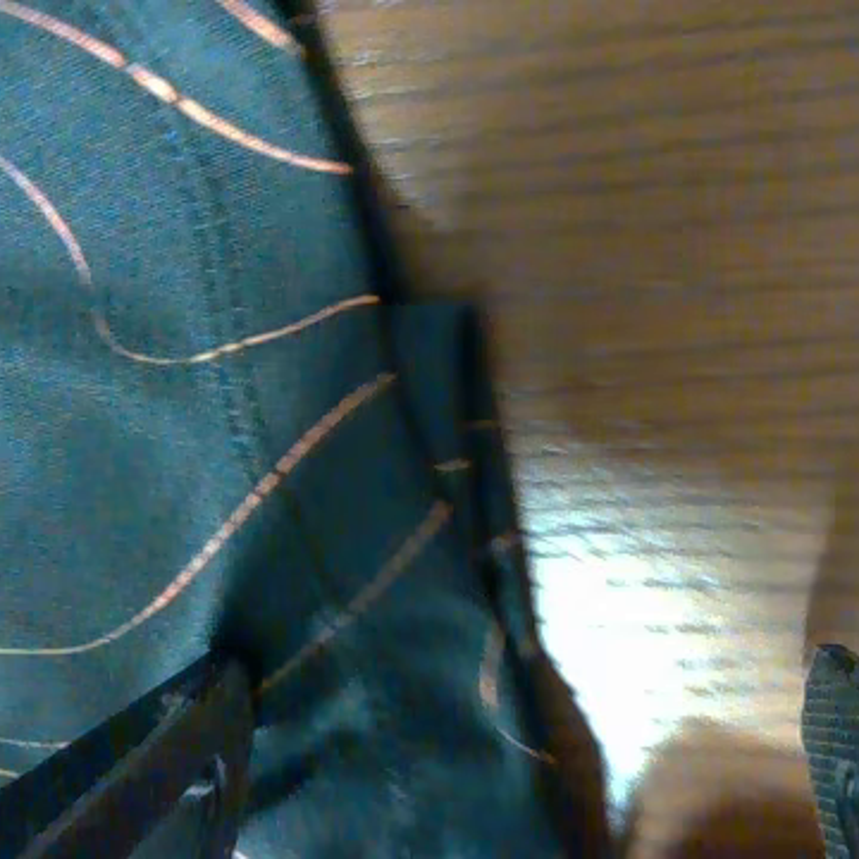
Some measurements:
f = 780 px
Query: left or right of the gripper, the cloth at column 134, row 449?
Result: left
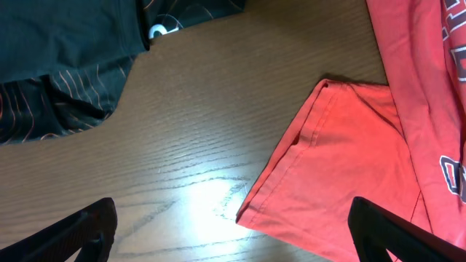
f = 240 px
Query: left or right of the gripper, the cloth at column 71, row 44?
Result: left
